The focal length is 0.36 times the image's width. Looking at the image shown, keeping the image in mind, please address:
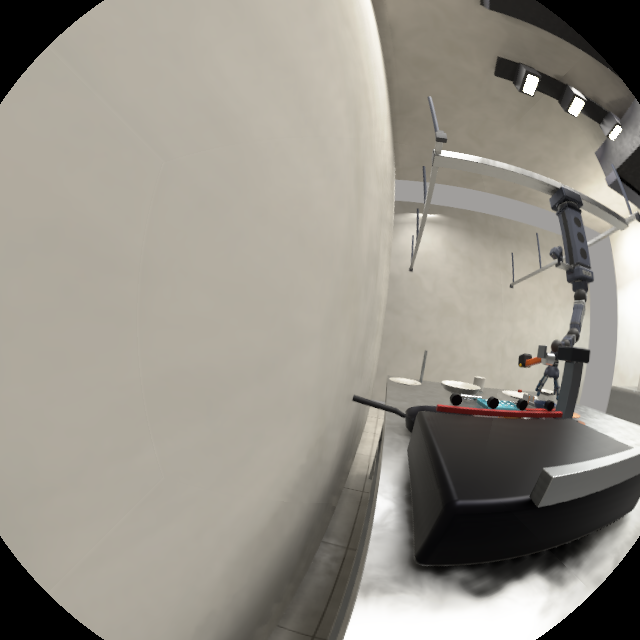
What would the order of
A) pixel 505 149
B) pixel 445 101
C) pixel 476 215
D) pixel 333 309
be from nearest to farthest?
1. pixel 333 309
2. pixel 445 101
3. pixel 505 149
4. pixel 476 215

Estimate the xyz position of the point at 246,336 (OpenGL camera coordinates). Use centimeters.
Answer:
(-5.0, -1.1, -15.2)

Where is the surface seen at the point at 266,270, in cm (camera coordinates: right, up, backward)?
(-3.9, 3.6, -16.4)

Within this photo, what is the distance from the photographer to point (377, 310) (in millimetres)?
1411

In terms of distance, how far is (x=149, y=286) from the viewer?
0.08 m

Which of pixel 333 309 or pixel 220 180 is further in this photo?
pixel 333 309

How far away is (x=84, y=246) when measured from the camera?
0.150 feet

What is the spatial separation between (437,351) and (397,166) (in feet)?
10.70

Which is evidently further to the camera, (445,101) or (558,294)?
(558,294)

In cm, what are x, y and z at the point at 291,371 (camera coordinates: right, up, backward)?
(-2.9, -5.3, -23.5)

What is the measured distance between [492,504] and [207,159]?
1.210 feet

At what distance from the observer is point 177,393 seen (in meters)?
0.10

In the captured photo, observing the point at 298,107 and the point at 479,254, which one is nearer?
the point at 298,107

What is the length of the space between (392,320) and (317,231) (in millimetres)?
4053

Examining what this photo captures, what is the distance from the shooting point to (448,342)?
147.49 inches

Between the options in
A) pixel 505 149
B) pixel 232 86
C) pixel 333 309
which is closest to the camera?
pixel 232 86

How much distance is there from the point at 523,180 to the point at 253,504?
6.790ft

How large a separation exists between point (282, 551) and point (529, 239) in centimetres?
580.1

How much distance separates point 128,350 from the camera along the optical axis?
0.07 metres

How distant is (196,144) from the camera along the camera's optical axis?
7.8cm

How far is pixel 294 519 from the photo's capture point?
318mm

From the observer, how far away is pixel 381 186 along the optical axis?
3.120 feet

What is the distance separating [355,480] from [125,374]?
1.98m
